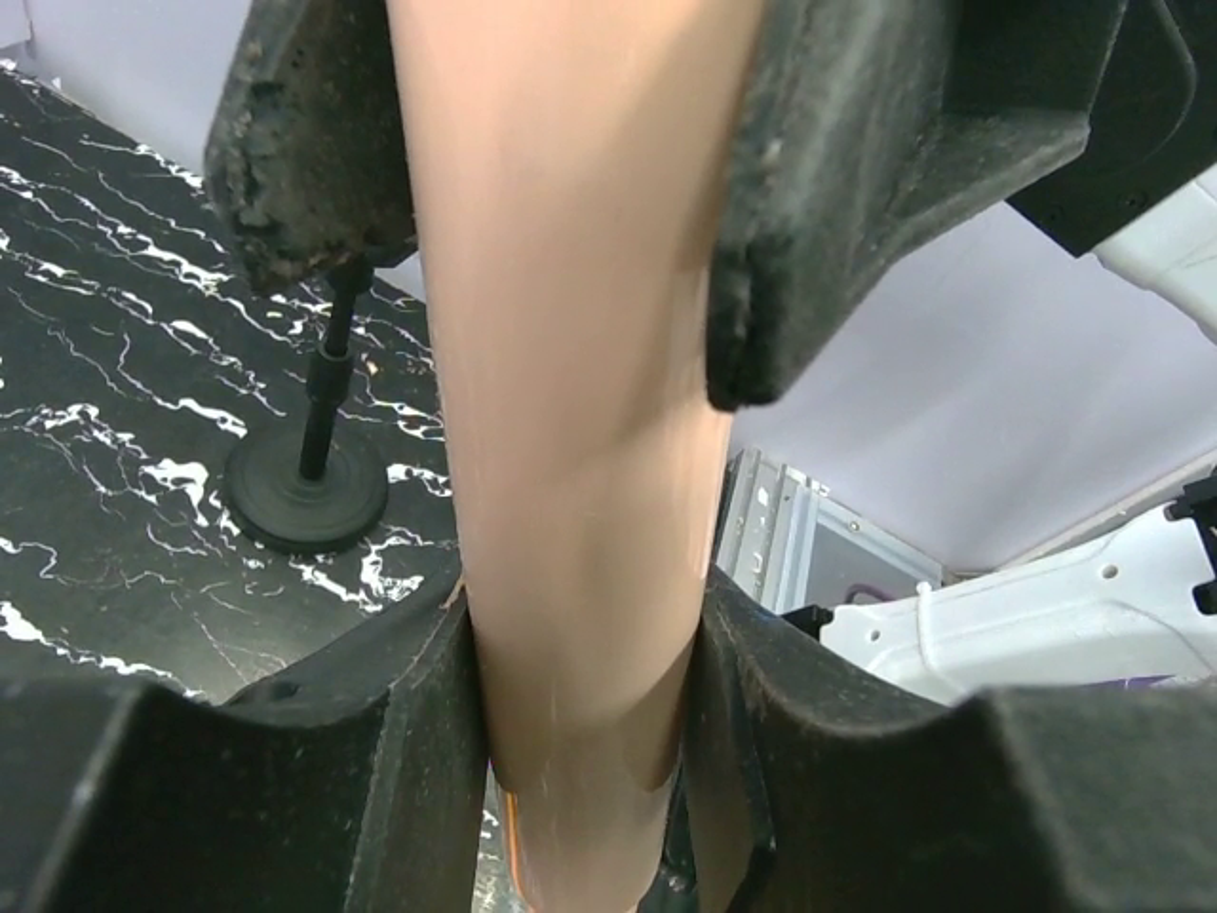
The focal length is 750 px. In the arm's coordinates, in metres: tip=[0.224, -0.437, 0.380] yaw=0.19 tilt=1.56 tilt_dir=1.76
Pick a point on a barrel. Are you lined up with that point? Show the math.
Barrel: pixel (571, 476)
Going straight down, the gripper lands at: (329, 875)
Offset right in the image ~ -0.028 m, after correcting for the viewing angle (in raw pixels, the point is right of the landing spot)
Offset up in the image ~ -0.034 m, after correcting for the viewing angle (in raw pixels, the point is above the landing spot)
Image right, in the arm's axes = (cos(yaw), sin(yaw)) = (cos(0.19), sin(0.19)) = (0.982, 0.189)
Image up, in the arm's axes = (-sin(yaw), cos(yaw)) = (-0.189, 0.982)
Move = offset right * image right + offset up * image up = -0.028 * (0.982, 0.189) + (-0.034) * (-0.189, 0.982) = (-0.021, -0.039) m
Target = tip + move = (0.224, -0.437) + (-0.021, -0.039) = (0.203, -0.476) m
Length of the move = sqrt((-0.021)**2 + (-0.039)**2) = 0.044 m
Lined up (within 0.02 m)? 0.044 >= 0.02, so no
